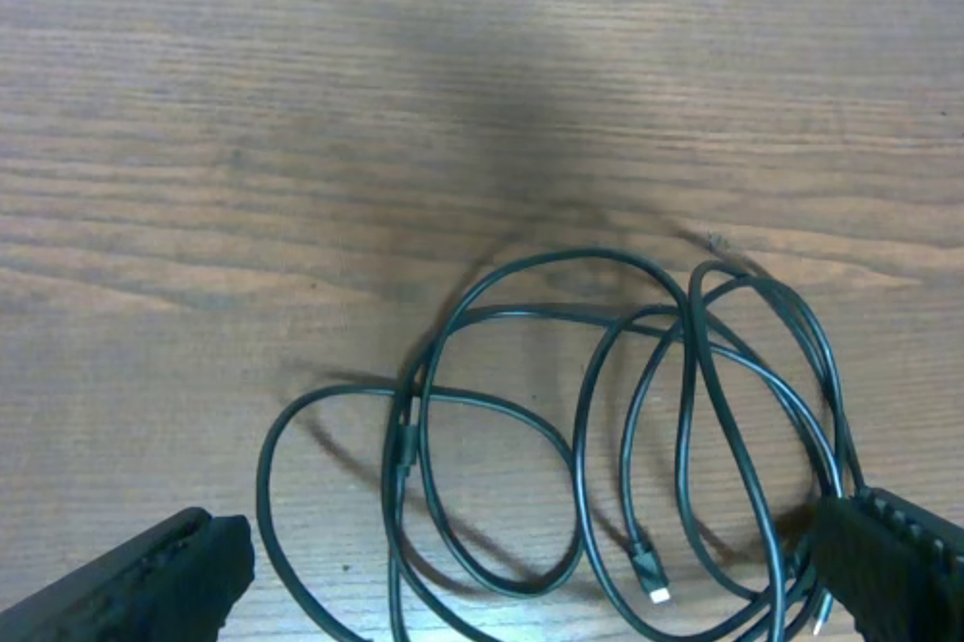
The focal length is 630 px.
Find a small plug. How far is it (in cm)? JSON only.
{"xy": [646, 563], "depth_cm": 27.9}
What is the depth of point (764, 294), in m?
0.322
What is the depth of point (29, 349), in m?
0.263
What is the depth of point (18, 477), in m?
0.252
